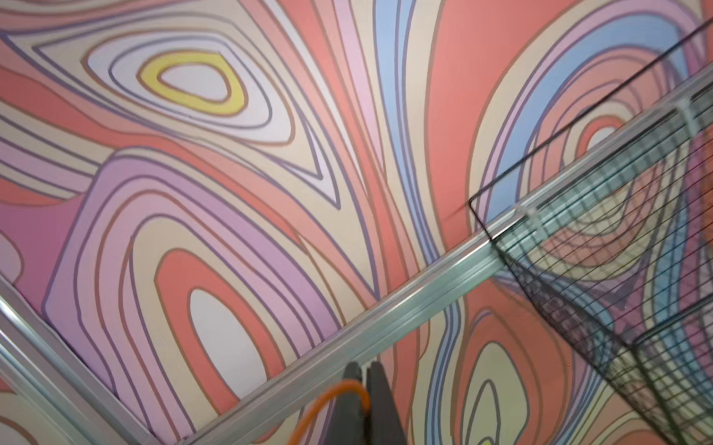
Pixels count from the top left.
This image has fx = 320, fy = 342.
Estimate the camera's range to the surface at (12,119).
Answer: 0.309 m.
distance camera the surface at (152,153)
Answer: 0.319 m.
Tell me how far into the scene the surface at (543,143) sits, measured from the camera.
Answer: 0.320 m.
